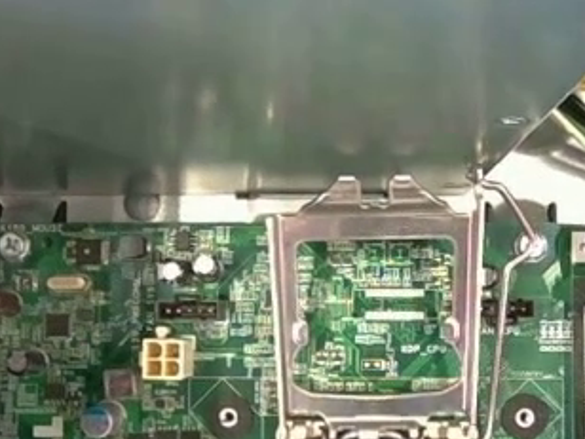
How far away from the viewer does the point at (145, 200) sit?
20 cm

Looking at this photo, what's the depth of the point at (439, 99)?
12 cm

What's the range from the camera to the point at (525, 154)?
20 cm

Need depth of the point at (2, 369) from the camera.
20 cm

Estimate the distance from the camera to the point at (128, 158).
16 cm

